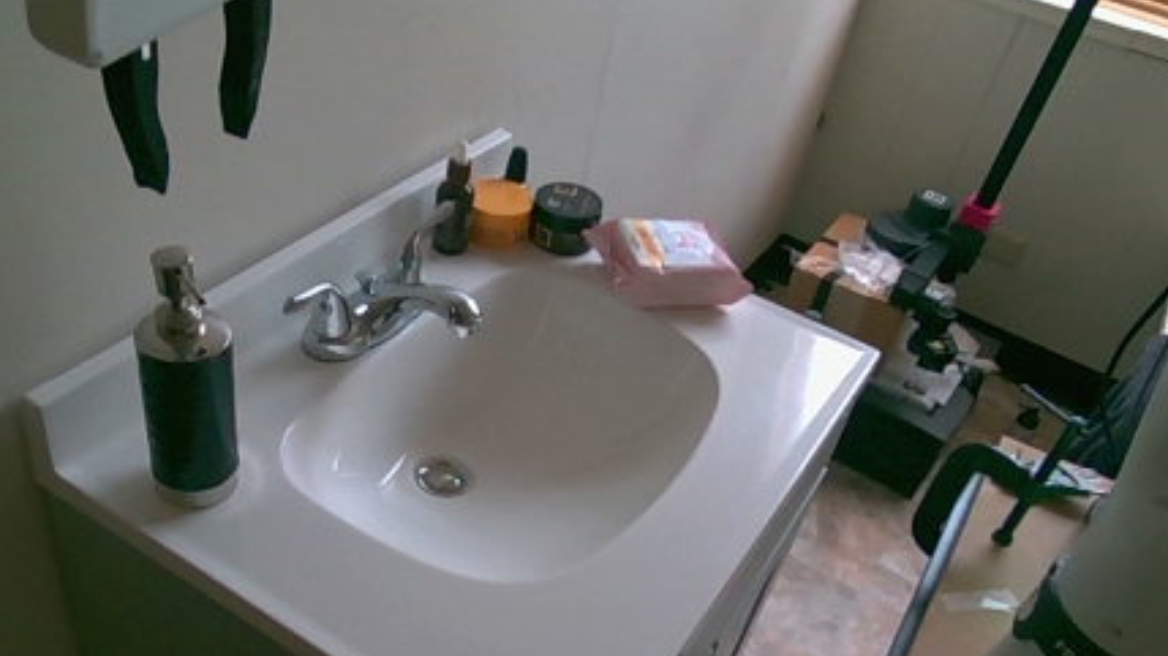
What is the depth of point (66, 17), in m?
0.49
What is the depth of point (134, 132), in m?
0.58
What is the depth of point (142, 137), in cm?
58.5
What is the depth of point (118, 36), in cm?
52.0
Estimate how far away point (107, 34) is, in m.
0.51
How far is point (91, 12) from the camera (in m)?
0.50
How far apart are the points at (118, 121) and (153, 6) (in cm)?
7.6
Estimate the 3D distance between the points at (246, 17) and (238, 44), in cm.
2.0
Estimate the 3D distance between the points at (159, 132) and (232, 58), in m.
0.09
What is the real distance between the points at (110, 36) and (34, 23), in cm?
3.4
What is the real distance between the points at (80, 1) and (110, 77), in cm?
7.4
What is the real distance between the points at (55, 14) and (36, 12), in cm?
1.2
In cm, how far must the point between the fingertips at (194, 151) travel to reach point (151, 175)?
5.1
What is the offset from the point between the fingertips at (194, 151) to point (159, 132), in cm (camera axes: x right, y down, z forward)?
-0.3, 0.5, -5.7
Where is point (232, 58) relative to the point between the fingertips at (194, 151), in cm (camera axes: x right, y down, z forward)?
2.4, -5.5, -0.4
